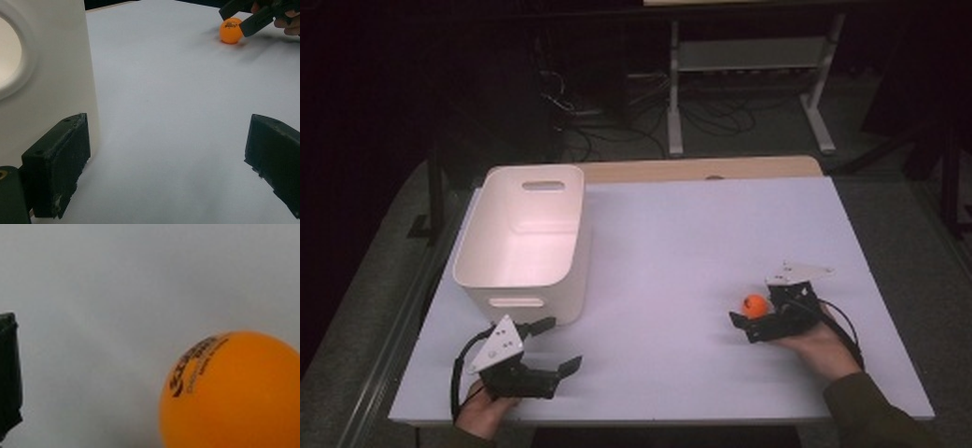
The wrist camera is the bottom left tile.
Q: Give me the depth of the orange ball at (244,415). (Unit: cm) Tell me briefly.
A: Roughly 8.5 centimeters.
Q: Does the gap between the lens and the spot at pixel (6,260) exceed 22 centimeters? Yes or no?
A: no
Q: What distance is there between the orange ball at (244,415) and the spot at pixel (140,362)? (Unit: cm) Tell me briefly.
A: Estimated: 5.1 centimeters.
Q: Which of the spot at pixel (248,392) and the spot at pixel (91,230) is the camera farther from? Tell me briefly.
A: Probably the spot at pixel (91,230).
